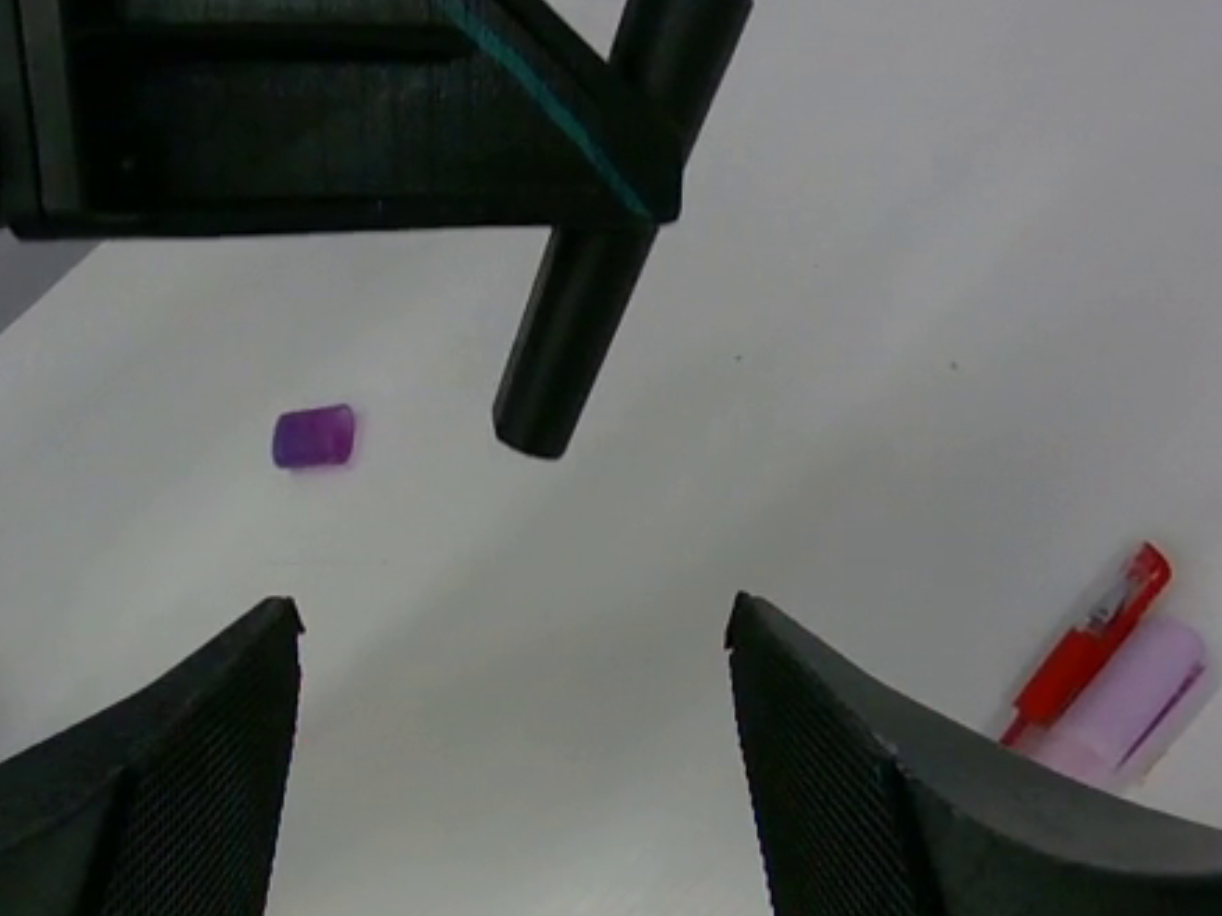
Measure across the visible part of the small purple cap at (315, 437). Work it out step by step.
True size: about 3.5 cm
Endpoints: (274, 437), (354, 437)
Size in pixels = 354 - 274 = 80 px
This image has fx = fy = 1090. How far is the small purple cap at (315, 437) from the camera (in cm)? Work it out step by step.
Depth = focal length * true size / size in pixels = 1090 * 3.5 / 80 = 47.7 cm
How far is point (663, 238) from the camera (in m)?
0.451
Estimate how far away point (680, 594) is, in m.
0.377
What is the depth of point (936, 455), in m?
0.367
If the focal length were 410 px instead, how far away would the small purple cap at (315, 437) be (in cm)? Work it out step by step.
Depth = focal length * true size / size in pixels = 410 * 3.5 / 80 = 17.9 cm
